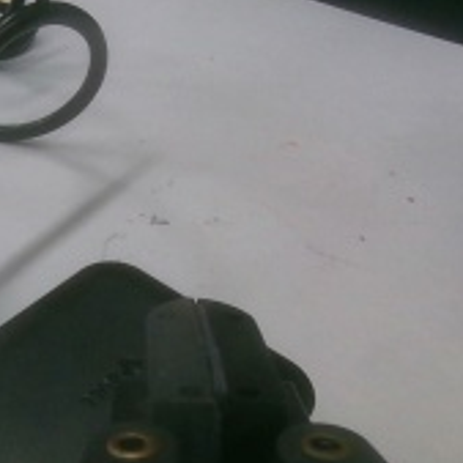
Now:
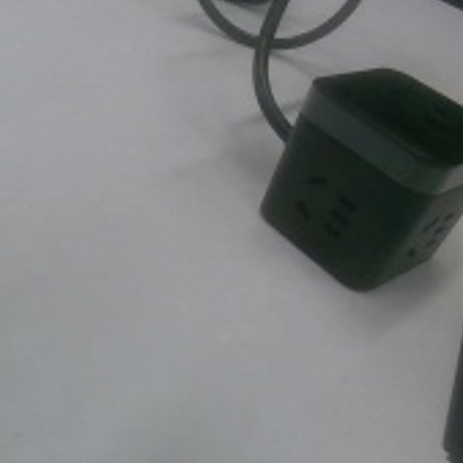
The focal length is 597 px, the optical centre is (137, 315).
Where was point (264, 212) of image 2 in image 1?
out of view
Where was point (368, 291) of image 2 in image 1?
out of view
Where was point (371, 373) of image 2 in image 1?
out of view
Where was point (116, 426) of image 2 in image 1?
out of view
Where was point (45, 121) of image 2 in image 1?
out of view
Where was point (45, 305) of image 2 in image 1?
out of view
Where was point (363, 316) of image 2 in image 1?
out of view
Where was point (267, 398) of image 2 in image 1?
out of view
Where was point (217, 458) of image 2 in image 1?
out of view
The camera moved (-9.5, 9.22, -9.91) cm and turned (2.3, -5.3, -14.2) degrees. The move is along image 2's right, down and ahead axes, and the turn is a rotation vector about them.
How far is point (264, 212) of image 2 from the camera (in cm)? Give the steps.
Match in image 1: out of view, so can't triangulate
Depth ≈ 24.5 cm
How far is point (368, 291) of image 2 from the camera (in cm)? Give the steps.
Match in image 1: out of view, so can't triangulate
Depth ≈ 22.7 cm
